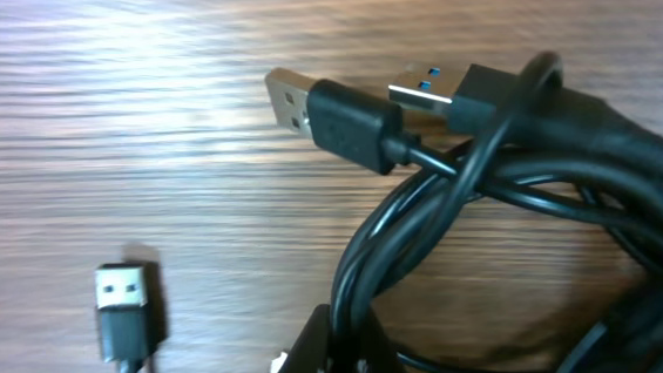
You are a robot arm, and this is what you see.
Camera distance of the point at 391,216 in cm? 8.2
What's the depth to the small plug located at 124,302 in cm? 11.6
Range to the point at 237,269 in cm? 11.1
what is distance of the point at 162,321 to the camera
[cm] 12.0
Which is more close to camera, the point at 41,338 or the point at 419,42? point at 419,42
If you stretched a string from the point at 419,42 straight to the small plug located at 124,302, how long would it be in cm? 11.1
